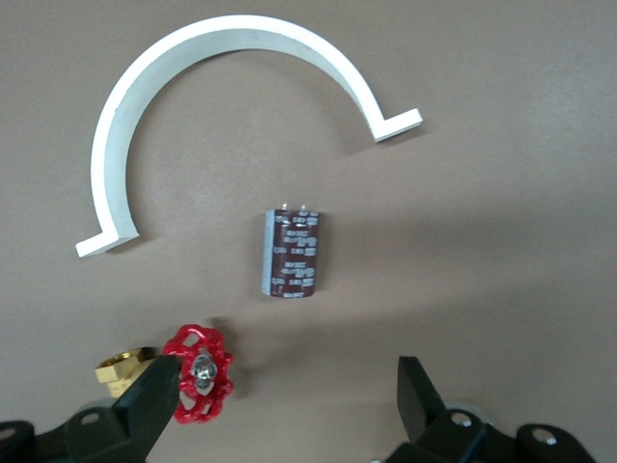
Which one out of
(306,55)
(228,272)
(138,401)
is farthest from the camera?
(228,272)

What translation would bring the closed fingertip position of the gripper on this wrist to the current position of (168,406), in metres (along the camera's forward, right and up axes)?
(-0.023, -0.044, -0.003)

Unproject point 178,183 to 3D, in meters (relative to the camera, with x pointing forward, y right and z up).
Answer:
(0.222, -0.079, 0.031)

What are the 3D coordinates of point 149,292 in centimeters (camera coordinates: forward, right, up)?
(22.7, -9.9, -3.5)

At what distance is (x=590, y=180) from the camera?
0.21 meters

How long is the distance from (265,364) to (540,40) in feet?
0.81

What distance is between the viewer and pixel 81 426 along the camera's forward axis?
10.2cm

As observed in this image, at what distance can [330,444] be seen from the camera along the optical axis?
229 millimetres

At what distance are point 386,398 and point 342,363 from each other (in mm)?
34

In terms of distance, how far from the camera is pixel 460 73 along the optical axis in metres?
0.21

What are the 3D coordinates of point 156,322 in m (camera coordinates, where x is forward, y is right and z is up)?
(0.228, -0.095, -0.053)

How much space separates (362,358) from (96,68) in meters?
0.23

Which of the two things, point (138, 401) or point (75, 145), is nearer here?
point (138, 401)

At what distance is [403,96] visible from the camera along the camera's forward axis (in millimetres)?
213

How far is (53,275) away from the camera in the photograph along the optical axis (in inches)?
8.99

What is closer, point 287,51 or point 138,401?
point 138,401

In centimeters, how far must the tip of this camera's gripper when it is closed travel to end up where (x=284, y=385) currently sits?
7.0

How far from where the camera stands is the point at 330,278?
0.730 feet

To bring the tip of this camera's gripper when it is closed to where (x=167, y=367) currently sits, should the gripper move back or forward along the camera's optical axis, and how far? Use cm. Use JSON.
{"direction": "back", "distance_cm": 2.3}

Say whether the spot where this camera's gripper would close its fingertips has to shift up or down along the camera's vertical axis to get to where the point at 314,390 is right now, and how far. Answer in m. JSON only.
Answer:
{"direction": "down", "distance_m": 0.032}

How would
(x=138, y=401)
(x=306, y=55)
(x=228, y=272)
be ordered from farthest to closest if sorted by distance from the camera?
(x=228, y=272)
(x=306, y=55)
(x=138, y=401)

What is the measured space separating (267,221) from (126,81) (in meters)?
0.10

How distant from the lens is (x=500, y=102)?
21.1 centimetres

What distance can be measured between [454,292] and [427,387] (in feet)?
0.36

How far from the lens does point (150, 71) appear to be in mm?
199
